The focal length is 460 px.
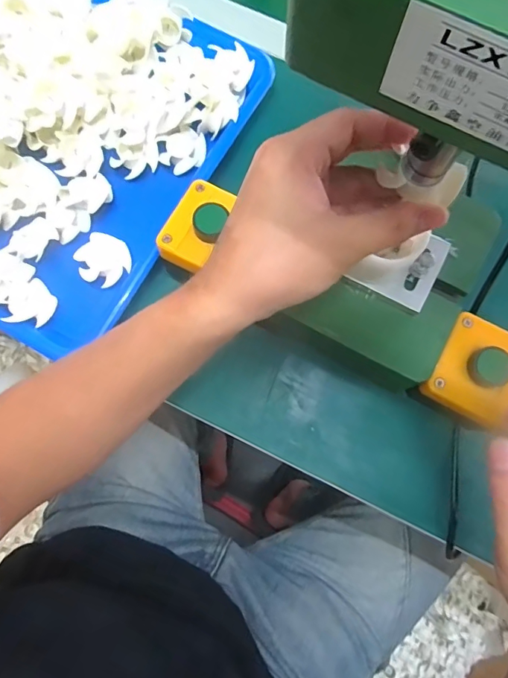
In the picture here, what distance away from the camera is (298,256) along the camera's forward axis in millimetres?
229

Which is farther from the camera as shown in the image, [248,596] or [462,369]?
[248,596]

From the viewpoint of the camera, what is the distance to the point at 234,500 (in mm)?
918

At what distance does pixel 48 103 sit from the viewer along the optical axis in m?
0.374

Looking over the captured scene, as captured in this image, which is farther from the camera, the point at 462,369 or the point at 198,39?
the point at 198,39

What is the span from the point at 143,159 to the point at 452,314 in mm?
294

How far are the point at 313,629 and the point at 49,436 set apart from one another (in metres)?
0.349

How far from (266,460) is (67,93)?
850 millimetres

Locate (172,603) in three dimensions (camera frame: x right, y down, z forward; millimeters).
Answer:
(-76, 248, 432)

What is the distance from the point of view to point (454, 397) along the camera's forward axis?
0.336m

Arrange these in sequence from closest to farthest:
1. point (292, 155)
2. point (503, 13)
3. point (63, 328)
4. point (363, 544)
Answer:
point (503, 13)
point (292, 155)
point (63, 328)
point (363, 544)

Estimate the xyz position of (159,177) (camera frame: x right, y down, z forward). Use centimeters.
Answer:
(-8.7, -14.8, 42.3)

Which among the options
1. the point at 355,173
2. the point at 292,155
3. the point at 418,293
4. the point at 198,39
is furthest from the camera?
the point at 198,39

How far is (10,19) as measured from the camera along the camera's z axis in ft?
1.290

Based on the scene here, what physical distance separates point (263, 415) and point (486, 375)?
17.1cm

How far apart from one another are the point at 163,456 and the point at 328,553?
22.3 centimetres

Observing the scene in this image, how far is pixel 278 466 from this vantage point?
1.054m

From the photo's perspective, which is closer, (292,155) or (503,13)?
(503,13)

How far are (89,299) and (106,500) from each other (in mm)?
233

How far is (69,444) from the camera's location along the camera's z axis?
0.967ft

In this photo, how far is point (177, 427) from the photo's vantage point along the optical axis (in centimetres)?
57.7

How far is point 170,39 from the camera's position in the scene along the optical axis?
1.419ft

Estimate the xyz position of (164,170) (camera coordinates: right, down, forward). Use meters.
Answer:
(-0.082, -0.154, 0.422)
